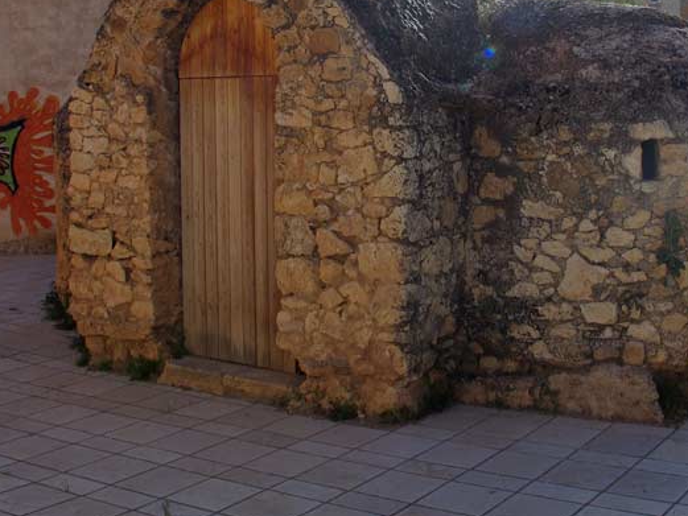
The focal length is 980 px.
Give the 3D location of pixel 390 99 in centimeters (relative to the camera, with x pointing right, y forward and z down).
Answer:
(30, 635, -103)

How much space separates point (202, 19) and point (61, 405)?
10.1ft

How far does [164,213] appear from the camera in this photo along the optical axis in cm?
782

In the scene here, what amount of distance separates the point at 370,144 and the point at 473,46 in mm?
1656

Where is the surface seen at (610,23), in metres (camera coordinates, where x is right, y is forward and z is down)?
(2.03, 7.25, -1.78)

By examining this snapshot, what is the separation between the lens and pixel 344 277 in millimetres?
6668

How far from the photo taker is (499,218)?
6970 millimetres

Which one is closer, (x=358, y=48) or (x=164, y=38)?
(x=358, y=48)

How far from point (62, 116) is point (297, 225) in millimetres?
3218

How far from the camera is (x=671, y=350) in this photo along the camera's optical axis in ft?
21.6

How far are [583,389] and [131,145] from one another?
3.89 metres

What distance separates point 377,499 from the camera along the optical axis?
18.0ft

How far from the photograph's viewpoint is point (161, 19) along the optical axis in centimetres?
754

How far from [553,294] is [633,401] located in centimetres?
88

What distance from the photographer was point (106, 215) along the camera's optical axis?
7991 millimetres

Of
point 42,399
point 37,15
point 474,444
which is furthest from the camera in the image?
point 37,15

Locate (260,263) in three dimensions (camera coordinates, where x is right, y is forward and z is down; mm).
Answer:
(-623, 7485, 35)

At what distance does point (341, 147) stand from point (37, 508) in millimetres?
2832

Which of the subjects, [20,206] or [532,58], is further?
[20,206]

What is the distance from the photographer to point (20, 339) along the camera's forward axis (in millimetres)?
9415

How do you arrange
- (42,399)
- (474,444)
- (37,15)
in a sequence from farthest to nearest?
1. (37,15)
2. (42,399)
3. (474,444)

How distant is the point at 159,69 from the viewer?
765cm
